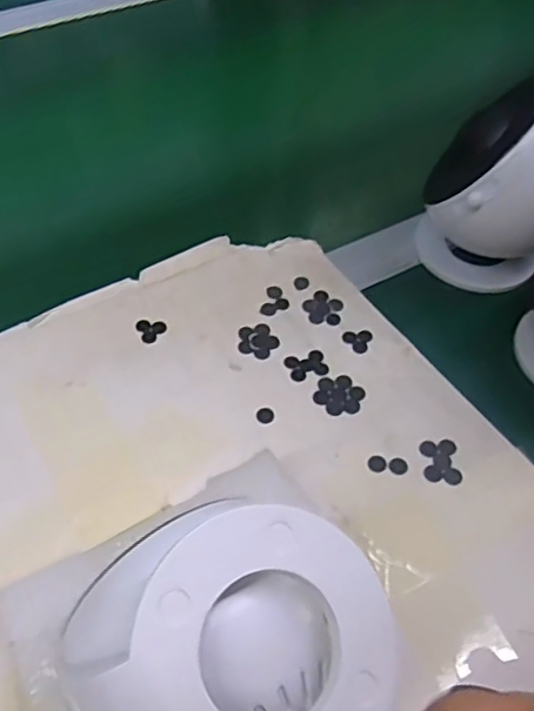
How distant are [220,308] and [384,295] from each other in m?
0.14

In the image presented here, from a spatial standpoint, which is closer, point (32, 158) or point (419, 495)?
point (419, 495)

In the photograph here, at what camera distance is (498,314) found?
45.8cm

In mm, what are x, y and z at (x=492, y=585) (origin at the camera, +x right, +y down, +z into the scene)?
(114, 118, 340)

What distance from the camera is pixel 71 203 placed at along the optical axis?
4.384 feet

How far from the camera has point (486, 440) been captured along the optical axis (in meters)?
0.39

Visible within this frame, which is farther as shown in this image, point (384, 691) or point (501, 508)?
point (501, 508)

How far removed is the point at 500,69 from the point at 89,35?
0.79 meters

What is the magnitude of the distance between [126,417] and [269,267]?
15.1 centimetres

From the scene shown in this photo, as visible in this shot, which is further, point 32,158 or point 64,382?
point 32,158

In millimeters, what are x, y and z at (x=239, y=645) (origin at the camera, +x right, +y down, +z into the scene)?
(-9, 94, 209)

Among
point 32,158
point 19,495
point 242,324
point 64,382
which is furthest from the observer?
point 32,158

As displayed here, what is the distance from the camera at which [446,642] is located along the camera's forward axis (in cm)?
31.7

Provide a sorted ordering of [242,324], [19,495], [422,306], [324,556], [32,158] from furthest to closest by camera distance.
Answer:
[32,158] → [422,306] → [242,324] → [19,495] → [324,556]

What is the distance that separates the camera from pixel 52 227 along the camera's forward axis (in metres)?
1.35

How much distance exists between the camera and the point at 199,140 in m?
1.27

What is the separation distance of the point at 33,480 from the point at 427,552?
8.38 inches

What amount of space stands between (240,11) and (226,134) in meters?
0.21

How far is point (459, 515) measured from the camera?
36.3 cm

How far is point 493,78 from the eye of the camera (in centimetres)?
139.9

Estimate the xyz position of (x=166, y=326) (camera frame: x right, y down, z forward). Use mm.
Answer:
(-65, -18, 429)

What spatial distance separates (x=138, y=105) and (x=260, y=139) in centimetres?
23.0

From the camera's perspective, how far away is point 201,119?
1.25m
